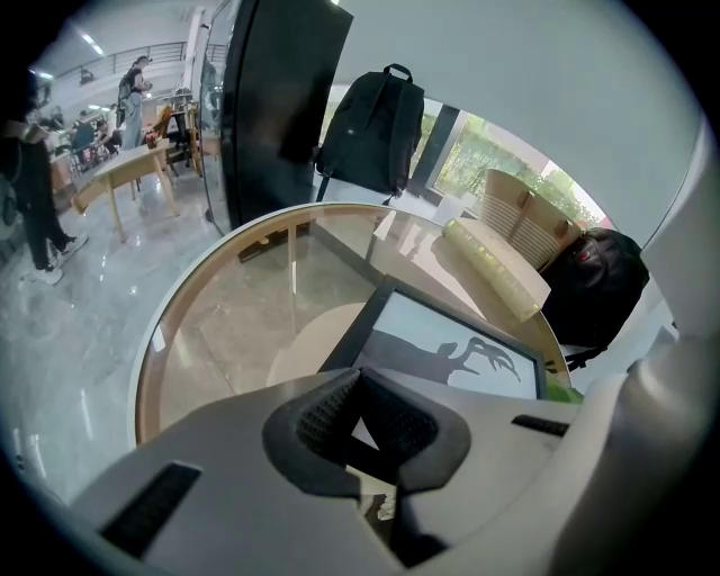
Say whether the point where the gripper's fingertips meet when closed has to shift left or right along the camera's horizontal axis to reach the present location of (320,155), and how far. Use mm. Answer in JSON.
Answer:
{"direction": "left", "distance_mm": 156}

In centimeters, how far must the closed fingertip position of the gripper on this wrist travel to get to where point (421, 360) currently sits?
4.2

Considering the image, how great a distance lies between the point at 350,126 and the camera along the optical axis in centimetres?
48.1

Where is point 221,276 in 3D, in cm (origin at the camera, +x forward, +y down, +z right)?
(16.4, -0.9, -15.9)

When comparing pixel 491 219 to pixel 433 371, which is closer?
pixel 433 371

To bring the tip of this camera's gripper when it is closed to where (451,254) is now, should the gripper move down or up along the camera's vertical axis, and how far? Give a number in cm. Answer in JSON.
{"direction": "up", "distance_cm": 11.0}

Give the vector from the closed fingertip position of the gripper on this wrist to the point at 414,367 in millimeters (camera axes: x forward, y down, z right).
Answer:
(10, 11, 34)

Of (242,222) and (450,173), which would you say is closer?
(242,222)

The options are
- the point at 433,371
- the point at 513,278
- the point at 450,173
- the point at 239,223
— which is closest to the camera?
the point at 433,371

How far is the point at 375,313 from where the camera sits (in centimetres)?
13.9

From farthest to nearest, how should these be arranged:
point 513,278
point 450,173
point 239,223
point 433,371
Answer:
point 450,173, point 239,223, point 513,278, point 433,371

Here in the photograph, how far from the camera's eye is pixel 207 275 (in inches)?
5.69

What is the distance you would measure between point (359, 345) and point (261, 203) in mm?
731

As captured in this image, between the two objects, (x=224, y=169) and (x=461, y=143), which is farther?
(x=461, y=143)

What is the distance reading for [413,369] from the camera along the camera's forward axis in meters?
0.119

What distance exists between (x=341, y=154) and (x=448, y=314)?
2.113 ft

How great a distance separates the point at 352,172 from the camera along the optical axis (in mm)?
561

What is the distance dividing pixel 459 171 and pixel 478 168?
93 millimetres

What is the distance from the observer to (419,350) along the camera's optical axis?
12.6cm

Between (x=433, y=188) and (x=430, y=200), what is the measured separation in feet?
0.255

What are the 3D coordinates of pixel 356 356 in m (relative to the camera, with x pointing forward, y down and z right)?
(0.121, 0.054, -0.003)

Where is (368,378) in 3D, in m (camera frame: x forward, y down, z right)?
(0.091, 0.055, 0.005)

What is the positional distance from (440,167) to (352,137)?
0.427 metres

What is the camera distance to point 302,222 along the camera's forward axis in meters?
0.256

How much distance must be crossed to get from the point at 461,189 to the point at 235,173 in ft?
3.140

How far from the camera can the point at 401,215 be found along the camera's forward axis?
1.126 feet

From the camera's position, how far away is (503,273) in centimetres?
23.1
